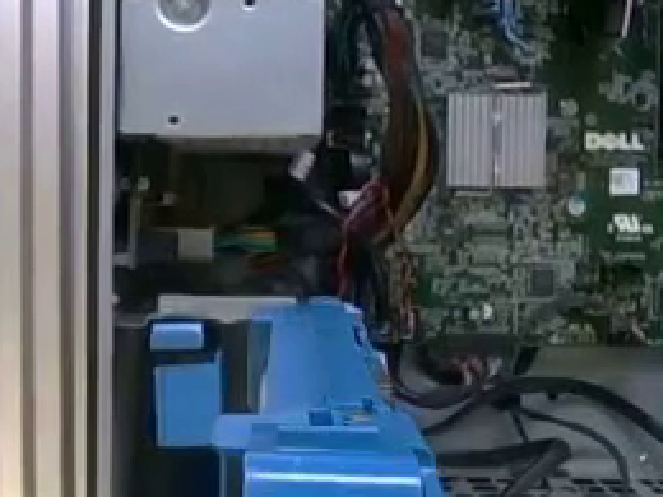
- If I'm looking through this camera, how far away is the surface at <659, 29>?
- approx. 468mm
- Estimate how far from the lens the surface at <202, 34> is.
- approx. 306mm
- For this image, determine the depth of the surface at <110, 429>.
- approx. 309mm
- I want to know how far the surface at <659, 29> is from the surface at <146, 381>.
- approx. 285mm
- How far are the surface at <110, 429> and the surface at <202, 34> from each other?
- approx. 125mm
- Is the surface at <146, 381> less than 200mm away from where the picture was taken? (yes/no)
- no
- The surface at <406, 454> or the surface at <531, 381>: which one is farther away from the camera?
- the surface at <531, 381>
